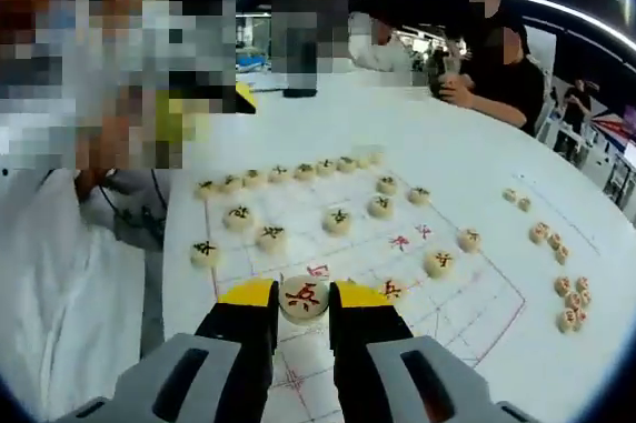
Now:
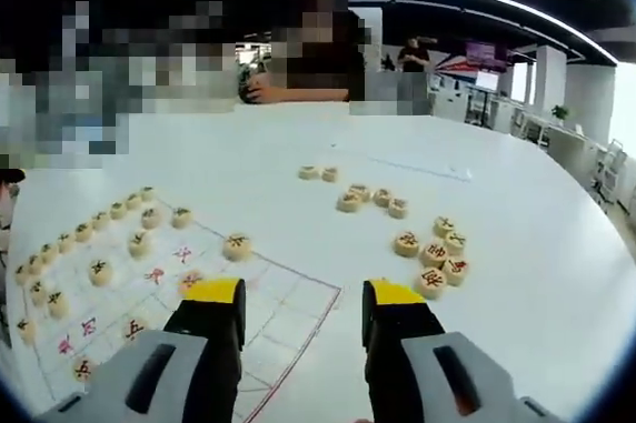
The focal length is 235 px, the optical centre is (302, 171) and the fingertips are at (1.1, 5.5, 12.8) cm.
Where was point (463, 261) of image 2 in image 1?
[585, 314]
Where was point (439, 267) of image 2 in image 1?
[574, 311]
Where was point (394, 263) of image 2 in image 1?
[552, 296]
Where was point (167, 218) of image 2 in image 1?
[401, 190]
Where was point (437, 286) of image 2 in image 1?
[570, 324]
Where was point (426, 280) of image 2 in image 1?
[567, 316]
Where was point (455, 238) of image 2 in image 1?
[586, 295]
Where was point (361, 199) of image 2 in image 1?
[543, 236]
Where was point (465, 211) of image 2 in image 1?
[594, 279]
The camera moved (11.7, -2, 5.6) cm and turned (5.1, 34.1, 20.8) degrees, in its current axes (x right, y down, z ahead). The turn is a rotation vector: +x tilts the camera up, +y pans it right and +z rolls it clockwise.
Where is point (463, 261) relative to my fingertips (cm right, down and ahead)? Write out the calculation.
Same point in image 1: (585, 314)
Lens distortion: too large to triangulate
Depth ≈ 16.1 cm
Right of the camera ≈ 14.2 cm
Down from the camera ≈ 8.0 cm
Offset = (right, down, depth) - fingertips = (14.2, 8.0, 16.1) - (1.1, 5.5, 12.8) = (13.1, 2.5, 3.3) cm
Between the fingers? no
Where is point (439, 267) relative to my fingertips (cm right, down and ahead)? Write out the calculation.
Same point in image 1: (574, 311)
Lens distortion: too large to triangulate
Depth ≈ 17.1 cm
Right of the camera ≈ 12.2 cm
Down from the camera ≈ 8.6 cm
Offset = (right, down, depth) - fingertips = (12.2, 8.6, 17.1) - (1.1, 5.5, 12.8) = (11.1, 3.1, 4.3) cm
Between the fingers? no
